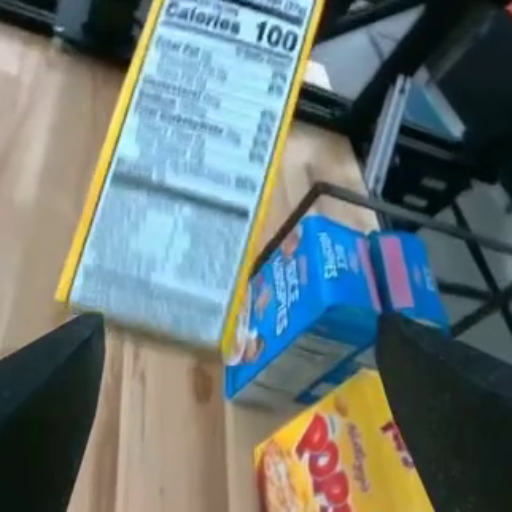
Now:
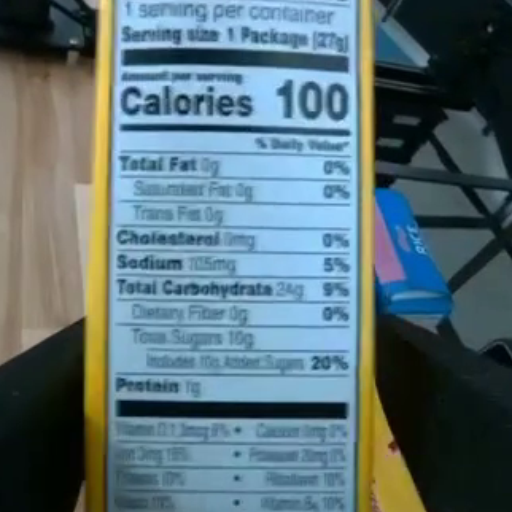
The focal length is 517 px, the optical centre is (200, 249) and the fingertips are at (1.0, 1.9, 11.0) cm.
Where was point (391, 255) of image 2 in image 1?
[405, 283]
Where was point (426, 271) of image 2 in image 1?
[433, 304]
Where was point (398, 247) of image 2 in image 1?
[412, 281]
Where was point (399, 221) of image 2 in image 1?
[417, 261]
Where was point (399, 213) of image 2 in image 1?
[417, 255]
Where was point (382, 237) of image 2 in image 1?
[400, 270]
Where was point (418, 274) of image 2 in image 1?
[424, 305]
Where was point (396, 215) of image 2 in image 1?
[414, 255]
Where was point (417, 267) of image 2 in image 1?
[424, 299]
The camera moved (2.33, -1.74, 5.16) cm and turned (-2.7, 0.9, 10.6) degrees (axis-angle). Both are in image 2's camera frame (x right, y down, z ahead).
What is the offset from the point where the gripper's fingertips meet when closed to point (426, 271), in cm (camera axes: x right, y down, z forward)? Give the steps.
Match in image 1: (433, 304)
Lens distortion: small
Without the rotation = (433, 304) rotated by (2.7, -0.9, -10.6) degrees = (427, 237)
Parallax in y = 237 − 271 = -34 px
Pixels from centre = 237 − 249 = -12 px
Depth = (focal length × move down − pixels from centre × move ahead) ÷ parallax = (517 × (-1.74) − (-12) × 5.16) ÷ (-34) = (-899.58 − (-61.92)) ÷ (-34) = -837.66 ÷ (-34) = 24.6 cm
Right of the camera ≈ 10.9 cm
Down from the camera ≈ 1.1 cm
From the fingertips = (right, down, depth) − fingertips = (10.9, 1.1, 24.6) − (1.0, 1.9, 11.0) = (9.9, -0.8, 13.6) cm
Between the fingers? no
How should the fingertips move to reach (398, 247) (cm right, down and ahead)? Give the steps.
Match in image 1: (412, 281)
Lens distortion: small
Without the rotation = (412, 281) rotated by (2.7, -0.9, -10.6) degrees = (403, 218)
Parallax in y = 218 − 247 = -29 px
Pixels from centre = 218 − 249 = -31 px
Depth = (focal length × move down − pixels from centre × move ahead) ÷ parallax = (517 × (-1.74) − (-31) × 5.16) ÷ (-29) = (-899.58 − (-159.96)) ÷ (-29) = -739.62 ÷ (-29) = 25.5 cm
Right of the camera = (x − centre x) × depth ÷ focal length = (398 − 200) × 25.5 ÷ 517 = 9.8 cm
Down from the camera = (y − centre y) × depth ÷ focal length = (247 − 249) × 25.5 ÷ 517 = -0.1 cm
From the fingertips = (right, down, depth) − fingertips = (9.8, -0.1, 25.5) − (1.0, 1.9, 11.0) = (8.8, -2.0, 14.5) cm
Between the fingers? no
